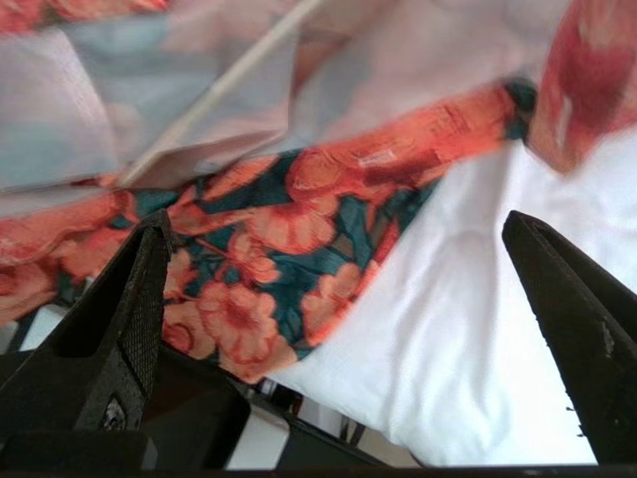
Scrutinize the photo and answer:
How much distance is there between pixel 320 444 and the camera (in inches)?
18.97

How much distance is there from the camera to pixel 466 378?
406 millimetres

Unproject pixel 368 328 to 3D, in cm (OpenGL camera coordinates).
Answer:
(5.1, -9.1, -43.8)

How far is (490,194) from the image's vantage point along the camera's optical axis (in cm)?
38.3

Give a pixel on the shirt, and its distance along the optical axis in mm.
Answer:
(256, 265), 455 mm

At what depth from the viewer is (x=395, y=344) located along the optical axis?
0.429m

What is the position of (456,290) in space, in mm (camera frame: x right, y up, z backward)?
(130, -49, -405)

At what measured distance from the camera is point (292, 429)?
49.5cm

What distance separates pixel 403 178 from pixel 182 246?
0.810 ft

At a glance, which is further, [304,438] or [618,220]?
[304,438]

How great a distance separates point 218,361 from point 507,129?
15.15 inches

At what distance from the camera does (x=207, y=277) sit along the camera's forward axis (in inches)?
18.62

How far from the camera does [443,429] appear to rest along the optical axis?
0.412m

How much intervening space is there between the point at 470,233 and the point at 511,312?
0.081 meters

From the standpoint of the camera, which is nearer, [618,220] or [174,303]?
[618,220]

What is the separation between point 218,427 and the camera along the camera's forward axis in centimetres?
50.7

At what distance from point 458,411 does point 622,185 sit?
24.5 cm
